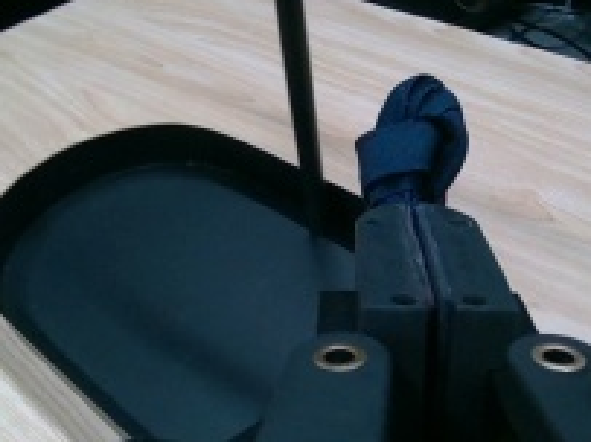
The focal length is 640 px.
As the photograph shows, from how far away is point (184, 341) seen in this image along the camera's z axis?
30.4cm

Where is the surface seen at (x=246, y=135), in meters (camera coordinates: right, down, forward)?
(-0.032, -0.057, 0.433)

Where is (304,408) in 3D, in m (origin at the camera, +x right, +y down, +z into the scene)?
(0.001, 0.019, 0.064)

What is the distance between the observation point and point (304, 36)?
10.46 inches

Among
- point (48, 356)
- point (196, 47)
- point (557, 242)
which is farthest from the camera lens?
point (196, 47)

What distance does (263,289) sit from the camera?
1.055ft

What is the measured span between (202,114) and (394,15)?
0.648ft

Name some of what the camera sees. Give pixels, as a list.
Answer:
- dark blue knotted cord (411, 146)

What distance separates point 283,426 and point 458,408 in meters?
0.03

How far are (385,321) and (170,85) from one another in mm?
440

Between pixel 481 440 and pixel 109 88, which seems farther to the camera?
pixel 109 88

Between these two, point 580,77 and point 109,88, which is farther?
point 109,88

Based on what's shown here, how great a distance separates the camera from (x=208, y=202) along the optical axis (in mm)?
377

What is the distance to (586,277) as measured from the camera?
302 millimetres

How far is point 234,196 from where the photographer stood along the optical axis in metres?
0.38

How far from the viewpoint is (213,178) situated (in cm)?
39.3

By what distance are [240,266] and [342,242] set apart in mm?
55

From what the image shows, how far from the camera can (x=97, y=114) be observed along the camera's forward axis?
0.47 metres
